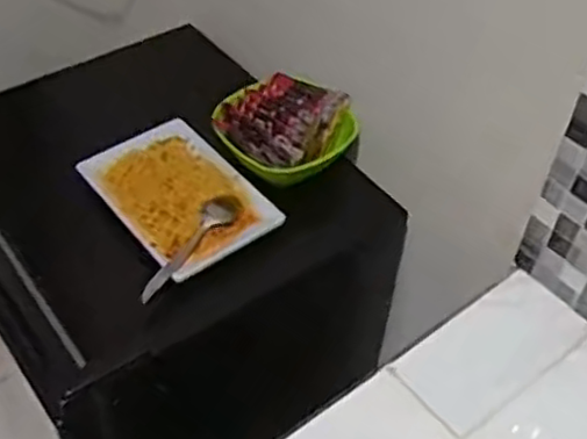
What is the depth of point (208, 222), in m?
0.828
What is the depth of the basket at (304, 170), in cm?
92.3
